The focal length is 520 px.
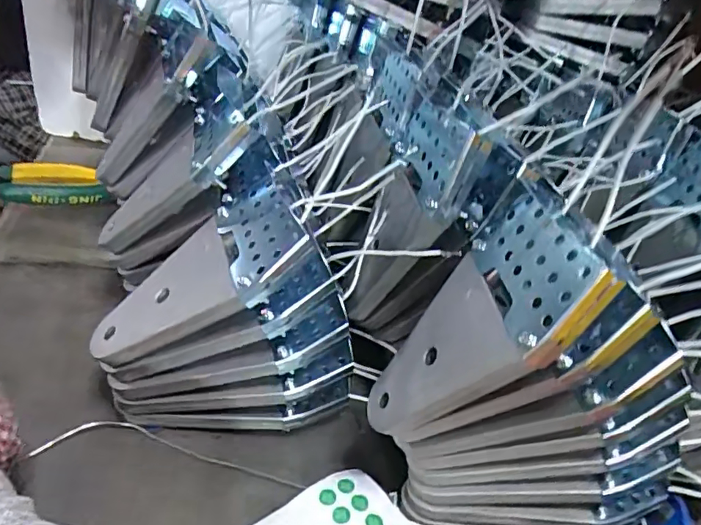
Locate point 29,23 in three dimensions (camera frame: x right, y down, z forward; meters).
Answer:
(-0.297, -0.221, 0.478)

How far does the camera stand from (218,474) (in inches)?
11.81

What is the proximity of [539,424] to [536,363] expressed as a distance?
5.2 cm

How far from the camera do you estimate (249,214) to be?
280 mm

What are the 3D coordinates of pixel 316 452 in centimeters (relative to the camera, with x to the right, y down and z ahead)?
(-2.2, 11.8, 32.3)

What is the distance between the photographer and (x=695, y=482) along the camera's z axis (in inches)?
11.55

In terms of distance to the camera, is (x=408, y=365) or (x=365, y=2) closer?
(x=408, y=365)

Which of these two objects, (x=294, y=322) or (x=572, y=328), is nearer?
(x=572, y=328)

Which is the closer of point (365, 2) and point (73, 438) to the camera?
point (73, 438)

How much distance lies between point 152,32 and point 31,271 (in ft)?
0.654

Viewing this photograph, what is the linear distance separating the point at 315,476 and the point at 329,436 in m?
0.031

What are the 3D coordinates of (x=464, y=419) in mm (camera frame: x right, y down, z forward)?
(53, 72, 239)

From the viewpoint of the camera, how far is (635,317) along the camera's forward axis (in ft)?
0.645

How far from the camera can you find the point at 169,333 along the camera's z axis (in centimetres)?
26.8

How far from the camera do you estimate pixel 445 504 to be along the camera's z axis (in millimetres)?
285

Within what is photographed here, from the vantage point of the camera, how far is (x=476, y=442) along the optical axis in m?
0.252

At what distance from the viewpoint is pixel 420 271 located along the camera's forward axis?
10.71 inches

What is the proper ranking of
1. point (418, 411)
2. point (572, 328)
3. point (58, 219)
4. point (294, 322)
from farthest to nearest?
1. point (58, 219)
2. point (294, 322)
3. point (418, 411)
4. point (572, 328)

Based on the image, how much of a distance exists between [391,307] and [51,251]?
28.3 cm

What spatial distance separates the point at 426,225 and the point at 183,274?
0.436 ft

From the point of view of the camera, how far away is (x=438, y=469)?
0.272 meters

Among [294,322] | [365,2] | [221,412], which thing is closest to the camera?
[294,322]

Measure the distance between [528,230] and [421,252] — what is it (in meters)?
0.058
